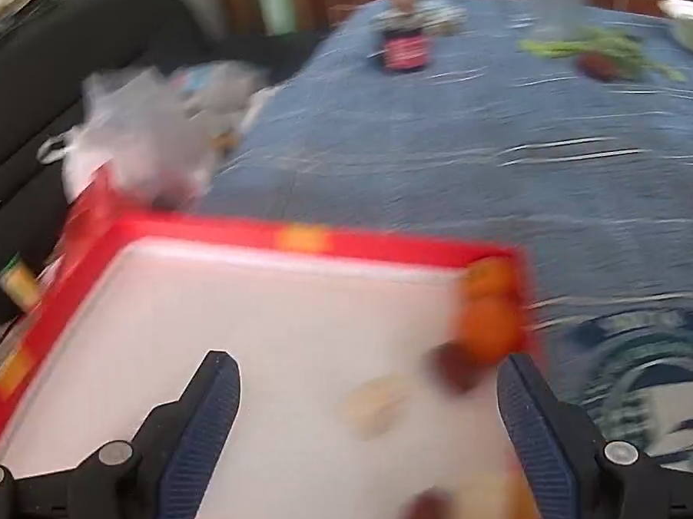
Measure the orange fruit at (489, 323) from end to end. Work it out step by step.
Actual span ≈ 3.3 cm
Endpoints: (489, 297), (489, 365)
Apparent span = 365 - 297 = 68 px
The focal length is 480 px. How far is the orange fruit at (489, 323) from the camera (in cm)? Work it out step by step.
Depth = focal length * actual span / apparent span = 480 * 3.3 / 68 = 23.3 cm
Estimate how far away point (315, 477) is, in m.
0.185
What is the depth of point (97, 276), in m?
0.273
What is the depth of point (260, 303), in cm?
26.4
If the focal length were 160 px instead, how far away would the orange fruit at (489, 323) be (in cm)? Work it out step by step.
Depth = focal length * actual span / apparent span = 160 * 3.3 / 68 = 7.8 cm
